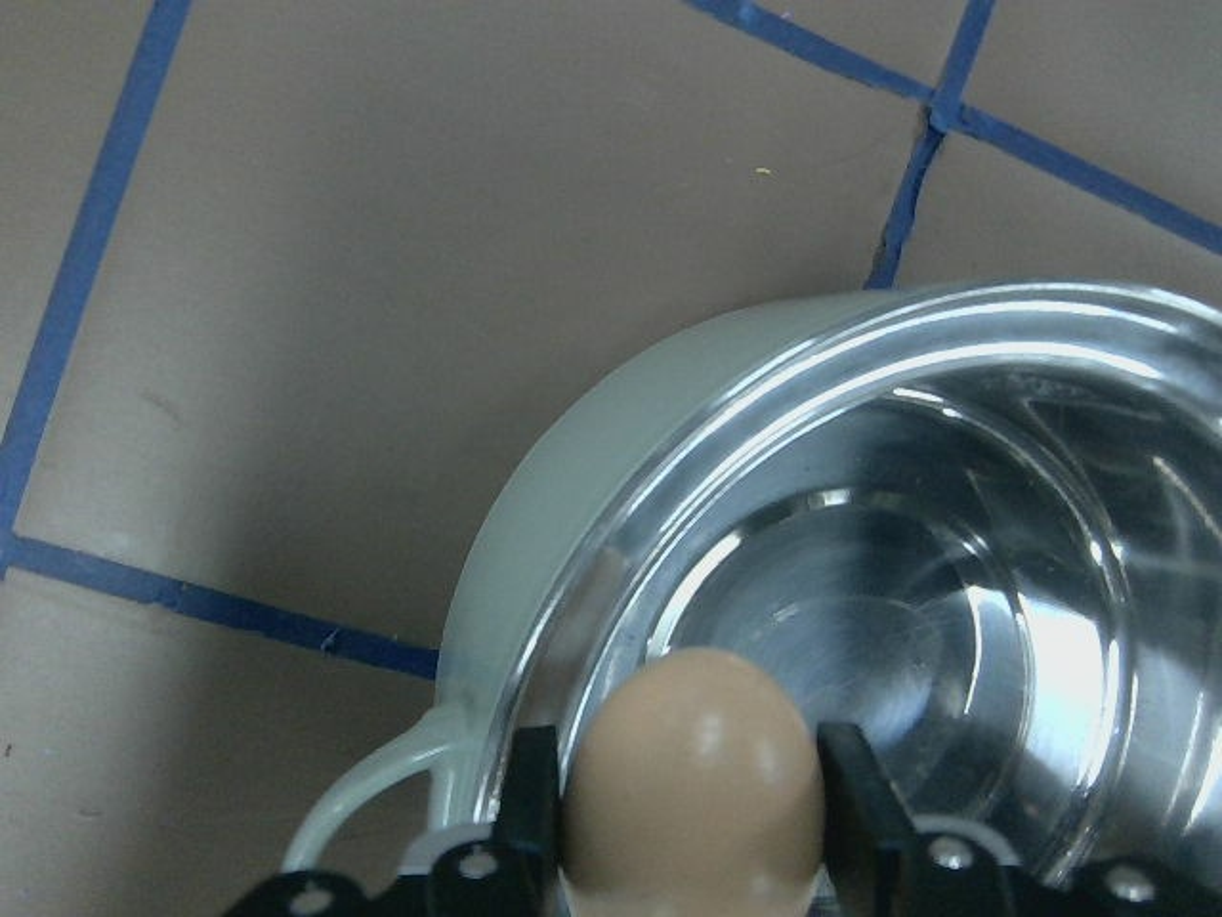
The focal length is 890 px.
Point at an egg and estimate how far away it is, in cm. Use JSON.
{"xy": [694, 791], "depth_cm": 13.6}
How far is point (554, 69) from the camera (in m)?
0.285
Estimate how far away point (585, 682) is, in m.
0.172
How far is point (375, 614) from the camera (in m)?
0.287
